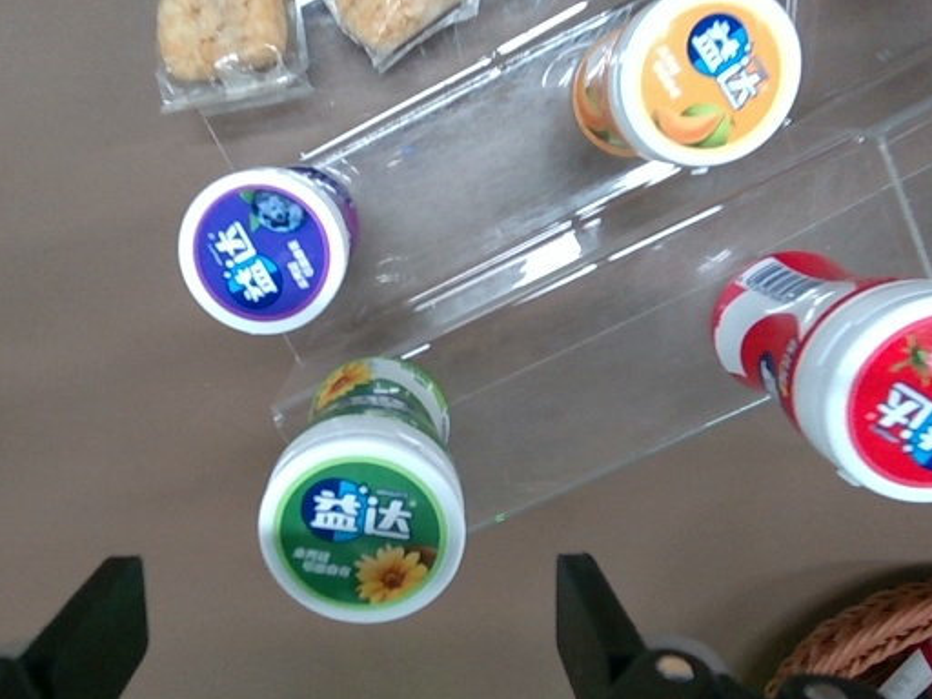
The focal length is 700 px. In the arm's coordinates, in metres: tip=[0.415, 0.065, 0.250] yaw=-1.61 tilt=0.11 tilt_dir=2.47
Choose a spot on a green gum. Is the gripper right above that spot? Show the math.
Green gum: at (359, 517)
Where the gripper would land: (370, 506)
Offset right in the picture ≈ -0.003 m
Offset up in the picture ≈ -0.003 m
Picture right, in the arm's axes = (cos(yaw), sin(yaw)) = (cos(-1.61), sin(-1.61)) = (-0.039, -0.999)
Picture up, in the arm's axes = (-sin(yaw), cos(yaw)) = (0.999, -0.039)
Move = offset right × picture right + offset up × picture up = -0.003 × (-0.039, -0.999) + (-0.003) × (0.999, -0.039) = (-0.003, 0.003) m
Goal = tip + move = (0.415, 0.065) + (-0.003, 0.003) = (0.412, 0.068) m
Distance to move = √((-0.003)² + 0.003²) = 0.004 m
Lined up (within 0.02 m)? 0.004 < 0.02, so yes
